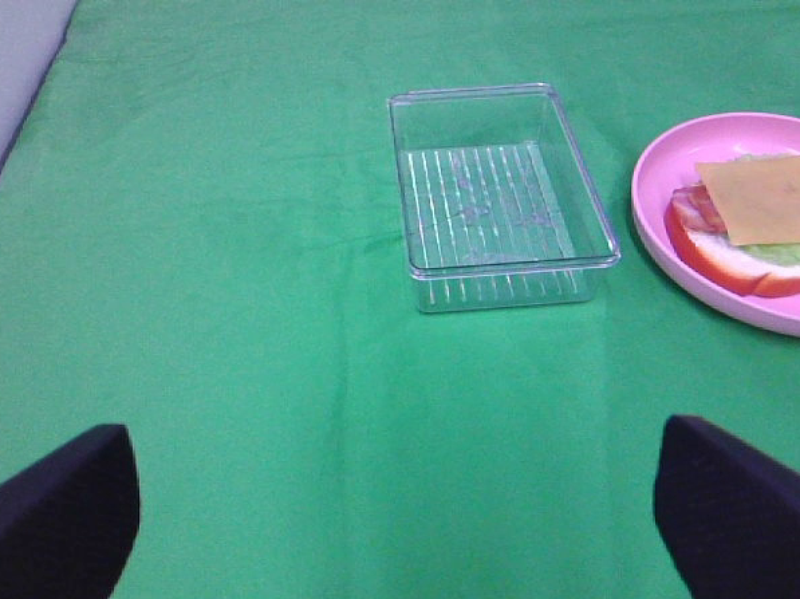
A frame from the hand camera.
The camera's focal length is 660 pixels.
Aligning the TCP with the cheese requires a shift to the right.
